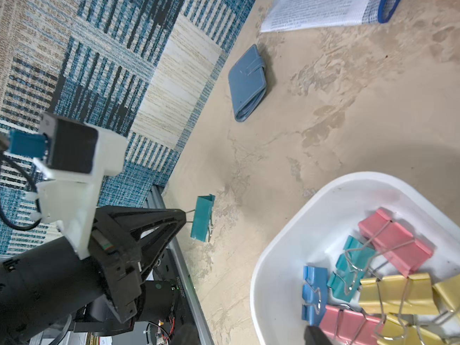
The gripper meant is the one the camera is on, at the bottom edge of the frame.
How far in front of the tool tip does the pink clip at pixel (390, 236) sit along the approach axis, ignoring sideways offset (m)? It's 0.104m.
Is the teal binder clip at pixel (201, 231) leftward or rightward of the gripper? Going by the photo, left.
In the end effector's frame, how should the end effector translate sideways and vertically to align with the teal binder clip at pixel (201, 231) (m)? You'd move 0.056m to the left and 0.056m down.
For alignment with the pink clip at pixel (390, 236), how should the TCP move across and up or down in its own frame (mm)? Move 116mm to the right and 20mm down.
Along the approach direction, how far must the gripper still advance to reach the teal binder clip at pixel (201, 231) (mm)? Roughly 165mm.
